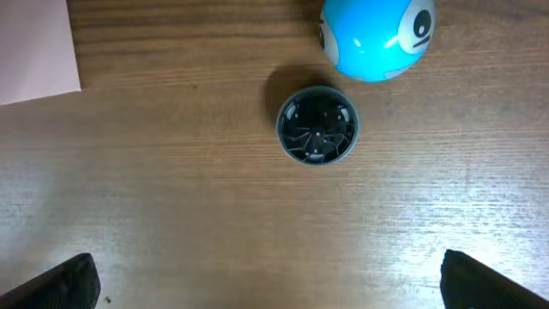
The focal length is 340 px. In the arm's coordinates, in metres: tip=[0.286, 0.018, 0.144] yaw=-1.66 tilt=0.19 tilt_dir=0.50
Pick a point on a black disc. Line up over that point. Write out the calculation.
Black disc: pixel (317, 120)
Spot straight below the gripper: (282, 148)
Gap right in the image ≈ 0.021 m
Gap up in the image ≈ 0.019 m
Image right, in the arm's axes = (cos(yaw), sin(yaw)) = (cos(-1.66), sin(-1.66)) = (-0.089, -0.996)
Image up, in the arm's axes = (-sin(yaw), cos(yaw)) = (0.996, -0.089)
Move = gap right × image right + gap up × image up = 0.021 × (-0.089, -0.996) + 0.019 × (0.996, -0.089) = (0.017, -0.023) m
New position = tip + move = (0.286, 0.018) + (0.017, -0.023) = (0.303, -0.005) m
Distance to move = √(0.017² + (-0.023)²) = 0.029 m
Lined up before moving (within 0.02 m)? 0.029 ≥ 0.02, so no
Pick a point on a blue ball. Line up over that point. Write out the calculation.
Blue ball: pixel (380, 10)
Spot straight below the gripper: (282, 148)
Gap right in the image ≈ 0.047 m
Gap up in the image ≈ 0.080 m
Image right, in the arm's axes = (cos(yaw), sin(yaw)) = (cos(-1.66), sin(-1.66)) = (-0.089, -0.996)
Image up, in the arm's axes = (-sin(yaw), cos(yaw)) = (0.996, -0.089)
Move = gap right × image right + gap up × image up = 0.047 × (-0.089, -0.996) + 0.080 × (0.996, -0.089) = (0.075, -0.054) m
New position = tip + move = (0.286, 0.018) + (0.075, -0.054) = (0.361, -0.036) m
Distance to move = √(0.075² + (-0.054)²) = 0.092 m
Lined up before moving (within 0.02 m)? 0.092 ≥ 0.02, so no
